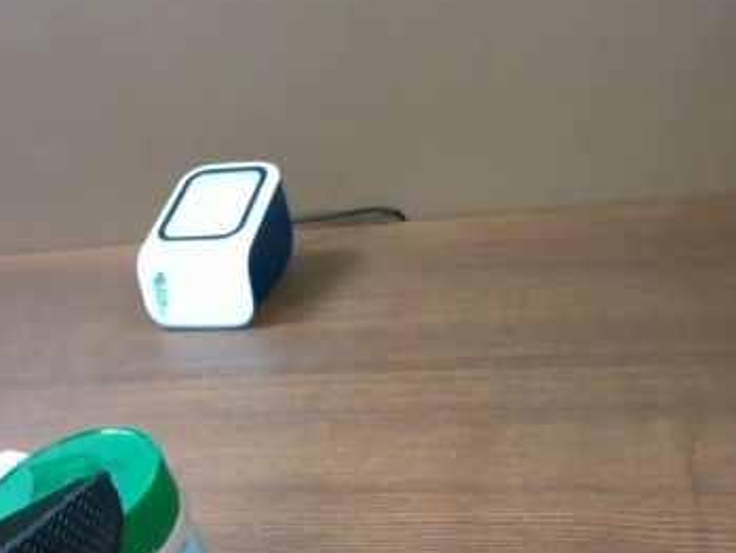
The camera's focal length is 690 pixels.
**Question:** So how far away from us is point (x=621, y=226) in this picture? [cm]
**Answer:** around 53.7 cm

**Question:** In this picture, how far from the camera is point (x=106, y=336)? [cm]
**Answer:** around 54.3 cm

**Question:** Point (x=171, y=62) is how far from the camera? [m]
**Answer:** around 0.601 m

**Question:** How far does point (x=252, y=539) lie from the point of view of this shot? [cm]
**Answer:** around 33.3 cm

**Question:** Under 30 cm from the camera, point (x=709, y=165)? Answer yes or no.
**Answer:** no

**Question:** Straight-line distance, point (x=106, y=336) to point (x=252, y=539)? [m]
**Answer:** around 0.265 m

